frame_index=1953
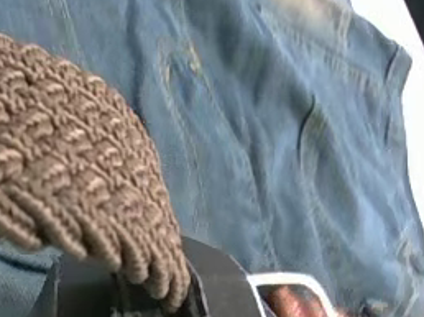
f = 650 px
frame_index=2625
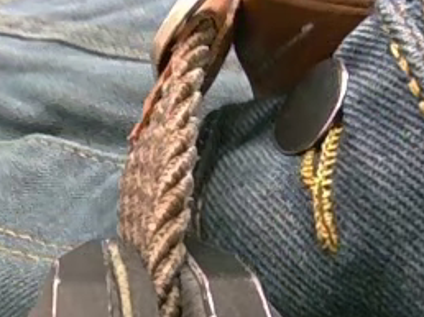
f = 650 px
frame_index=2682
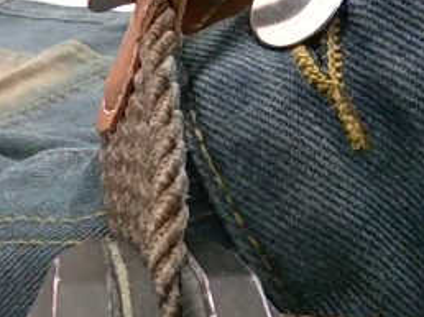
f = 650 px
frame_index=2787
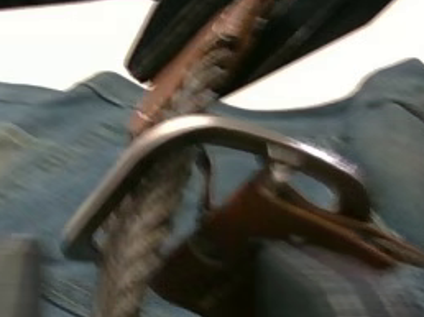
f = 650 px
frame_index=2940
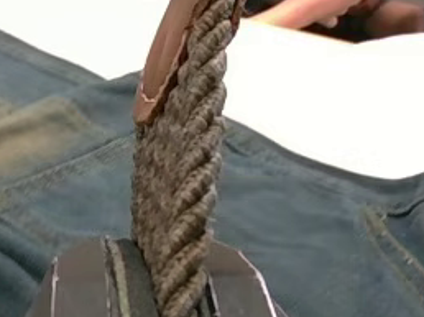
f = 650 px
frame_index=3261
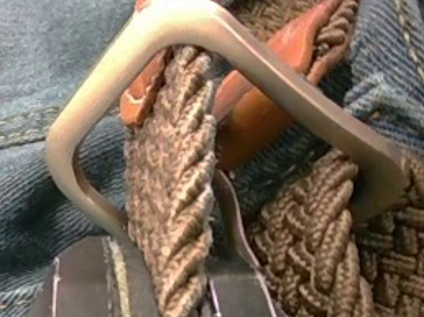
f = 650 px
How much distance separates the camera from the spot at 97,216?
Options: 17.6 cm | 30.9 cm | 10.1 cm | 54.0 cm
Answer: 10.1 cm
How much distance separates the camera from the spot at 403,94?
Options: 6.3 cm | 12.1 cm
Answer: 12.1 cm
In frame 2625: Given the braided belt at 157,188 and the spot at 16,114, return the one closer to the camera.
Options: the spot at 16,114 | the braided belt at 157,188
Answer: the braided belt at 157,188
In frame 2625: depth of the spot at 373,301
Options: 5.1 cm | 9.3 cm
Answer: 9.3 cm
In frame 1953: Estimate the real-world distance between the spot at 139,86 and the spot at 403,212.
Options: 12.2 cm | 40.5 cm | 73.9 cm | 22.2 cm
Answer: 22.2 cm
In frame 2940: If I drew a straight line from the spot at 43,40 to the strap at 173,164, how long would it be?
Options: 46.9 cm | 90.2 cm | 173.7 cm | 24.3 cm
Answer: 46.9 cm
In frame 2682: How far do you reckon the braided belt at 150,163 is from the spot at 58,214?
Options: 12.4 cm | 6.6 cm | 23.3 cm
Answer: 6.6 cm
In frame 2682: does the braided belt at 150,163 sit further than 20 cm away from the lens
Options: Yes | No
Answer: No
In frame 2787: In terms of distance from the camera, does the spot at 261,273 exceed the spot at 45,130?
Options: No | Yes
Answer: No
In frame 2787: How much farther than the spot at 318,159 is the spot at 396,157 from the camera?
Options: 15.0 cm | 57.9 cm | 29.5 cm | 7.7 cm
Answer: 15.0 cm
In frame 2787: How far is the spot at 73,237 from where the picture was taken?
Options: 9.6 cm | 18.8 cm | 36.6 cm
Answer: 9.6 cm
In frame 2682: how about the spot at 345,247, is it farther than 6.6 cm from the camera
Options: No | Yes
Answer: Yes
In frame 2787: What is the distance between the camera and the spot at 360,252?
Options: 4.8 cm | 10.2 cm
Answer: 10.2 cm
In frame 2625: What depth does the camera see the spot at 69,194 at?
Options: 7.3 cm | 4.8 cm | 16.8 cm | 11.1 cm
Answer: 16.8 cm
